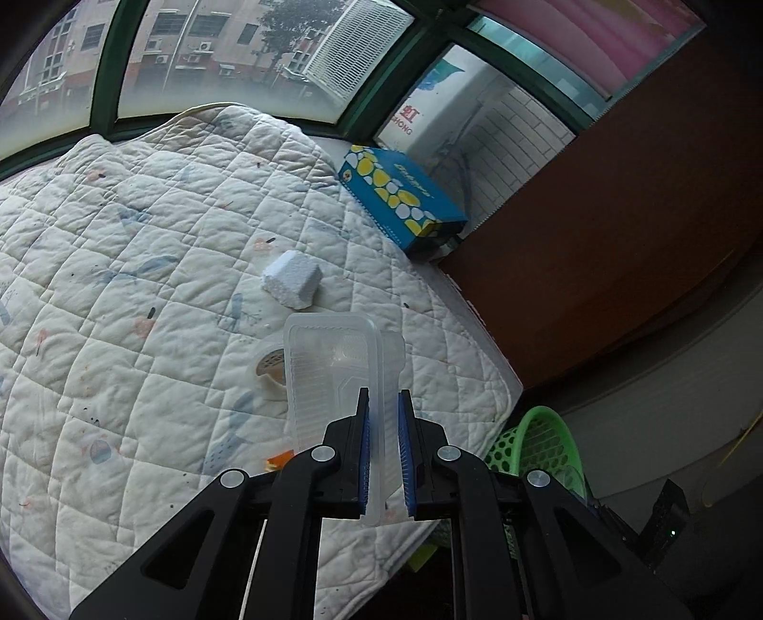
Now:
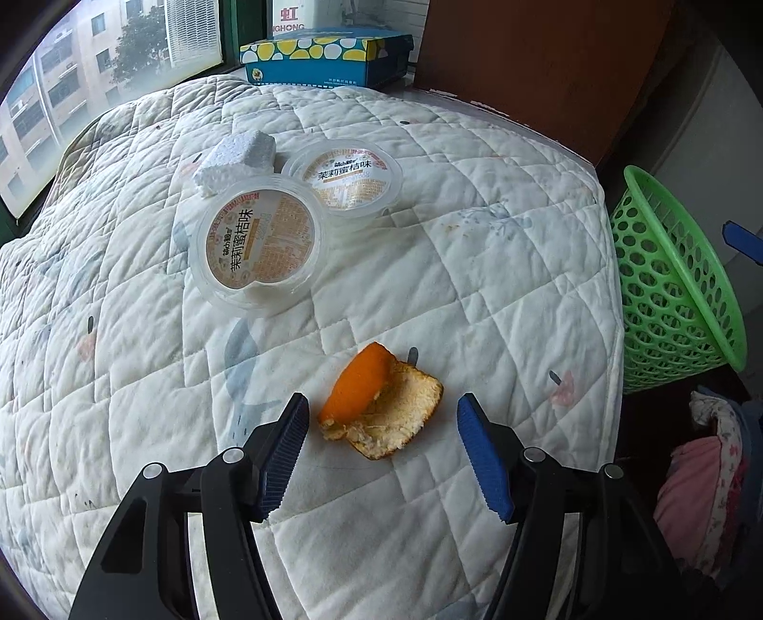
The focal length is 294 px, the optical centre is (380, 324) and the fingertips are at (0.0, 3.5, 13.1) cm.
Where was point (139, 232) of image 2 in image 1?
[211, 275]
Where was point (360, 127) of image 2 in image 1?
[377, 294]
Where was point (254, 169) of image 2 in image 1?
[301, 301]
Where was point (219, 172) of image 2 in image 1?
[281, 287]
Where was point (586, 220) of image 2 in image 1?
[473, 431]
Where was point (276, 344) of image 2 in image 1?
[263, 414]
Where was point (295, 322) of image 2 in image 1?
[277, 409]
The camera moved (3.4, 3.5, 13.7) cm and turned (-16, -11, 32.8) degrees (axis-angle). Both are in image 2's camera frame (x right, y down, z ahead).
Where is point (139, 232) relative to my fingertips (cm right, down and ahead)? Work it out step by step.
Same point in image 1: (211, 275)
Lens distortion: too large to triangulate
Depth ≈ 16.5 cm
Right of the camera ≈ -19.0 cm
Down from the camera ≈ -7.3 cm
From the fingertips = (right, down, depth) - fingertips = (-19.0, -7.3, 16.5) - (0.0, 3.5, 13.1) = (-19.0, -10.8, 3.4) cm
Between the fingers? no
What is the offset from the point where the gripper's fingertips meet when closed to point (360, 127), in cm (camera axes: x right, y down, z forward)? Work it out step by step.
Same point in image 1: (377, 294)
Lens distortion: too large to triangulate
Depth ≈ 24.2 cm
Right of the camera ≈ -2.0 cm
Down from the camera ≈ -19.5 cm
From the fingertips = (right, down, depth) - fingertips = (-2.0, -19.5, 24.2) - (0.0, 3.5, 13.1) = (-2.0, -23.0, 11.1) cm
Between the fingers? no
